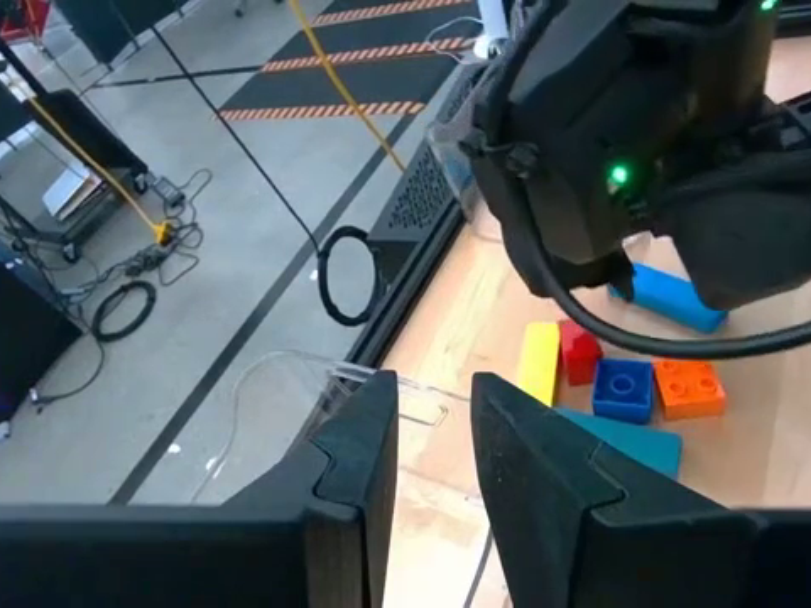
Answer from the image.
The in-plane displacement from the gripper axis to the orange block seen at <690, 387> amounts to 16.6 cm to the right and 9.5 cm down.
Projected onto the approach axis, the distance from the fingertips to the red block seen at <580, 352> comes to 21.9 cm.
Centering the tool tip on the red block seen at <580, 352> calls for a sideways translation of 11.3 cm to the right.
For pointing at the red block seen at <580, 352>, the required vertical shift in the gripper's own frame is down.
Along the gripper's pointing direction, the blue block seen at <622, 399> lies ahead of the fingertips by 19.2 cm.
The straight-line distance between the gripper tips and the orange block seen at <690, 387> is 26.6 cm.
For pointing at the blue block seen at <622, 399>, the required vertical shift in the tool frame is down.
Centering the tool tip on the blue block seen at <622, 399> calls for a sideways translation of 13.2 cm to the right.
